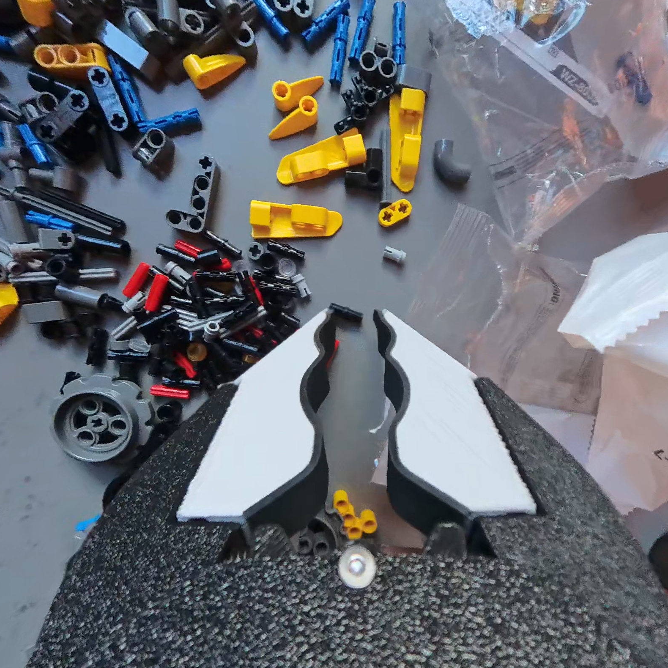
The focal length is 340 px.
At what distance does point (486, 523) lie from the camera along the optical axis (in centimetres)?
5.8

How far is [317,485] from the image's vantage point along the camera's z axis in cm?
7.1

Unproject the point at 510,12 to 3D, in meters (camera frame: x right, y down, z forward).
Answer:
(0.076, -0.136, 0.147)

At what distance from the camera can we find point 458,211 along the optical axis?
157 mm

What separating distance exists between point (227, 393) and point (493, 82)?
0.172 metres

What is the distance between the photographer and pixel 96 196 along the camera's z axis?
0.501 feet

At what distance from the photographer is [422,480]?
6.6 centimetres

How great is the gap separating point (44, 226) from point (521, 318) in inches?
8.24

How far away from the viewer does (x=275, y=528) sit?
0.193 ft

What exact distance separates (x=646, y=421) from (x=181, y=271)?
7.38 inches

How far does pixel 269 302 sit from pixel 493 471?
0.111 metres

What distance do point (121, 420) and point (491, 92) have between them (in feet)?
0.712

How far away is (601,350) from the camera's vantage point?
3.60 inches

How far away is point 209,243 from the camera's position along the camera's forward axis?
0.155m

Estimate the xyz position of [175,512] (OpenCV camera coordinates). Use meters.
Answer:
(-0.029, 0.033, 0.064)

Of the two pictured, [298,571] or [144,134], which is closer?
[298,571]

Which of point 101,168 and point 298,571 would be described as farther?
point 101,168

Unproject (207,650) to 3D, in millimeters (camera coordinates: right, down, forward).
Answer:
(-16, 40, 43)

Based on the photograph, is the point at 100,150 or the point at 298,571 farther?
the point at 100,150

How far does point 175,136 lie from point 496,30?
0.145 m

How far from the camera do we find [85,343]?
15.8 centimetres
